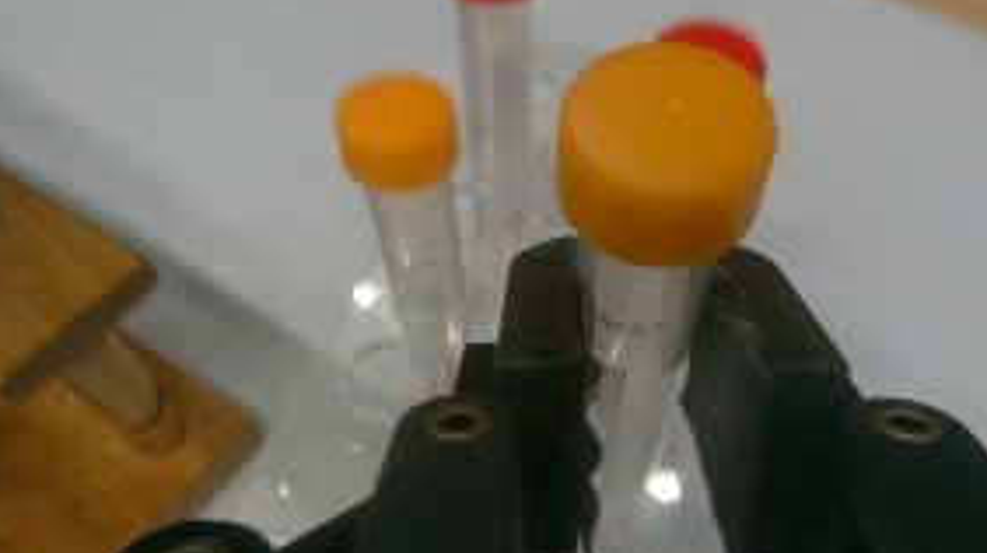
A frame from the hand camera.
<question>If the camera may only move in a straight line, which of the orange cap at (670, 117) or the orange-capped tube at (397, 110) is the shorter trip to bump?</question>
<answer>the orange cap</answer>
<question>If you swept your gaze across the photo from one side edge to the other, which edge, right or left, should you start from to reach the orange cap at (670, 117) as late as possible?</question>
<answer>left</answer>
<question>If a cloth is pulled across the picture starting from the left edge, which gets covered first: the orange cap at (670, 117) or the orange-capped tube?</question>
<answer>the orange-capped tube</answer>
